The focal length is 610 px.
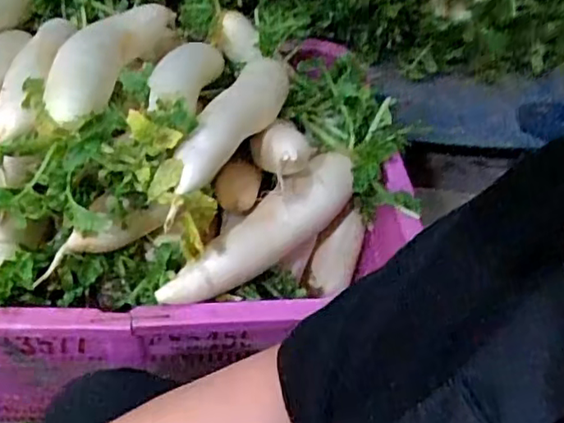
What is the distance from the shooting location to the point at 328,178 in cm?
71.5

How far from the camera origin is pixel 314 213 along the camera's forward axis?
28.03 inches

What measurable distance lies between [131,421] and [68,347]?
308mm

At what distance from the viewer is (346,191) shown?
2.427 feet

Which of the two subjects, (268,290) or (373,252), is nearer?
(268,290)

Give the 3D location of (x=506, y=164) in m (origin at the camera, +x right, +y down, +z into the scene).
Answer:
(0.462, -0.097, 1.323)

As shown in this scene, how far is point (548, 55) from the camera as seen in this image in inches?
50.29

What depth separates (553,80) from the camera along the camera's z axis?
130.5 cm

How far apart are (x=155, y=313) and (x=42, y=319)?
111mm

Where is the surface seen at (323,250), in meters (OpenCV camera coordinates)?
(0.051, 0.049, 0.790)

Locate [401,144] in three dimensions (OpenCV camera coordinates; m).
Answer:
(0.148, -0.084, 0.781)

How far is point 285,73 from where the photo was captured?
2.680ft

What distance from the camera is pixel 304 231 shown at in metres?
0.70

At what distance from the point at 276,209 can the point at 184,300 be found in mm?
158

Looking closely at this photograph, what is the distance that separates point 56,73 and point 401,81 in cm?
78.0

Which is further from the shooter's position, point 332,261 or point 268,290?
point 332,261

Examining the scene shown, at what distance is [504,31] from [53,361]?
1004 millimetres

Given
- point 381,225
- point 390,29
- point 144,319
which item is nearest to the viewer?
point 144,319

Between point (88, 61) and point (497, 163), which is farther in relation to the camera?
point (497, 163)

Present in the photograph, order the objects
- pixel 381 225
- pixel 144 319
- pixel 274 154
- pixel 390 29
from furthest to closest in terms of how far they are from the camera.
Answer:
1. pixel 390 29
2. pixel 381 225
3. pixel 274 154
4. pixel 144 319

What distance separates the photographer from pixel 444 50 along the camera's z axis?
4.165 feet

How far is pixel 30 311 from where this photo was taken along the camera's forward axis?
578 millimetres

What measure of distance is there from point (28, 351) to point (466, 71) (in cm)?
97.6
